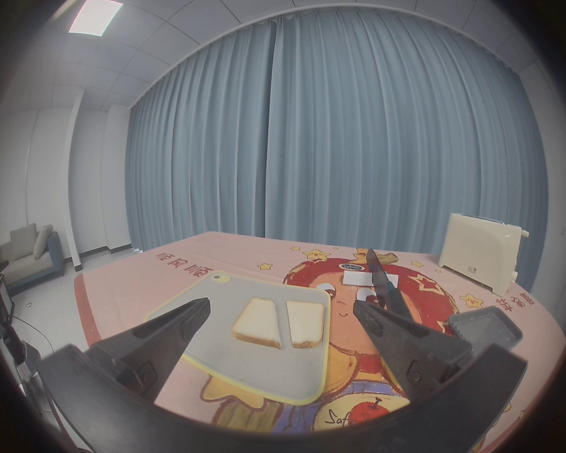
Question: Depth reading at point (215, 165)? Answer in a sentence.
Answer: Relative to the camera, point (215, 165) sits at a depth of 124.2 cm.

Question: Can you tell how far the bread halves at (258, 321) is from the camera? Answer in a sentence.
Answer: Seen from the camera, the bread halves at (258, 321) lies at a depth of 18.1 cm.

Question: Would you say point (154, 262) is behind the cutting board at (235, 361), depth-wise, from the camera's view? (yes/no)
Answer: yes

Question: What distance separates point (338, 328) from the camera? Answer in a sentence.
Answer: The estimated depth of point (338, 328) from the camera is 18.0 cm.

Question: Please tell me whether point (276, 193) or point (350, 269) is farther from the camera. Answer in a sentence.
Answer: Of point (276, 193) and point (350, 269), the one with the larger depth is point (276, 193).

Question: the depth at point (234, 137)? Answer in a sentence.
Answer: Measured from the camera, point (234, 137) is 110.3 cm away.

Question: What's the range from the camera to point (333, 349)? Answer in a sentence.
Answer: The estimated depth of point (333, 349) from the camera is 14.8 cm.

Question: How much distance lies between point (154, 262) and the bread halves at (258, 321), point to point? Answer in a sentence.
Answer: The actual distance between point (154, 262) and the bread halves at (258, 321) is close to 36.6 cm.

